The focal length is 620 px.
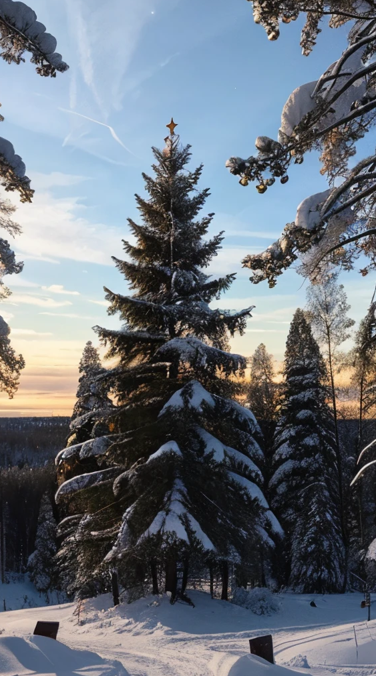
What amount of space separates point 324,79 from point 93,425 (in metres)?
13.8

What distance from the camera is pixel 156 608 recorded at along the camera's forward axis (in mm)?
16982

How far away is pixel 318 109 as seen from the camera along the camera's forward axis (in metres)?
9.86

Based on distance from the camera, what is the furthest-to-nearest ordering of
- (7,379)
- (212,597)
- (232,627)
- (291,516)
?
(291,516)
(212,597)
(232,627)
(7,379)

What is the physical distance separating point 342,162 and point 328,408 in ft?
64.0

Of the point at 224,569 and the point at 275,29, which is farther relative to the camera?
the point at 224,569

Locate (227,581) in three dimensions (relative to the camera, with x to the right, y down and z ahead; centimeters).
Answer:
(156, 924, 2237)

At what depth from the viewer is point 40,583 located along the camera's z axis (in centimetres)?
4406

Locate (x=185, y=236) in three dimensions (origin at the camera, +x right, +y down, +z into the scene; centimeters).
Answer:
(-15, -302, 2074)

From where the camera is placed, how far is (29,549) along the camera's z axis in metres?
60.8

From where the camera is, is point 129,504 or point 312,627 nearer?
point 312,627

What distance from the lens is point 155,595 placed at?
61.0ft

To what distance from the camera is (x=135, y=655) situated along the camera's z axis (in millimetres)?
12227

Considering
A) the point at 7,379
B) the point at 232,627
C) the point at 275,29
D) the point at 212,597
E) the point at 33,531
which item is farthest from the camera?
the point at 33,531

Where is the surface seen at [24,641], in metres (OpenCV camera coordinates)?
(-2.97, 5.54, 10.24)

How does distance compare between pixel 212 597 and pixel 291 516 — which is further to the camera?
pixel 291 516

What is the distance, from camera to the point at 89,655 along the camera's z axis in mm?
10706

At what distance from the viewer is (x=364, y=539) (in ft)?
81.7

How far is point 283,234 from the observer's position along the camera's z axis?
373 inches

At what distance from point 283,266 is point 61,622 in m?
14.1

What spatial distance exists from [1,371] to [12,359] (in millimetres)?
383

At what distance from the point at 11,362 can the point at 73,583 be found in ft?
29.5

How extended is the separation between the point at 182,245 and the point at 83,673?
14354mm
